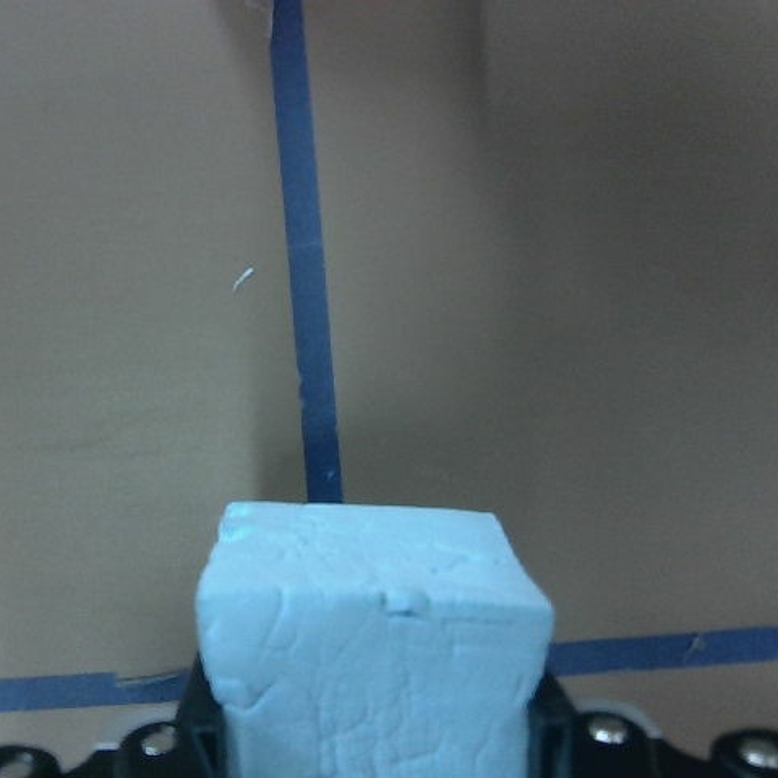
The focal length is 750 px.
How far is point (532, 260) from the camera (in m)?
0.205
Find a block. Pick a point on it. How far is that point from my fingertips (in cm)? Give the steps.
Where the fingertips would meet: at (359, 661), depth ≈ 16.0 cm
Block: at (373, 639), depth ≈ 12.4 cm
Ahead = object depth − fingertip depth = 12.4 − 16.0 = -3.6 cm
Right of the fingertips ≈ 0.0 cm
Down from the fingertips ≈ -1.7 cm
Total distance = √(ahead² + right² + down²) = √((-3.6)² + 0.0² + (-1.7)²) = 4.0 cm
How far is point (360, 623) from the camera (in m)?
0.124
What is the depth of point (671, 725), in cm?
21.2
